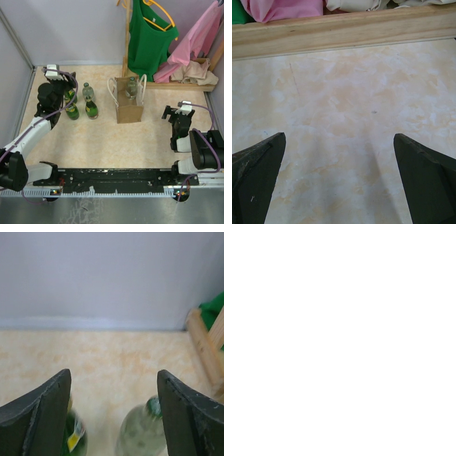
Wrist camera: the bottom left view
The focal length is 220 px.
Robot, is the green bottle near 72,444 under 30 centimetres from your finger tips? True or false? true
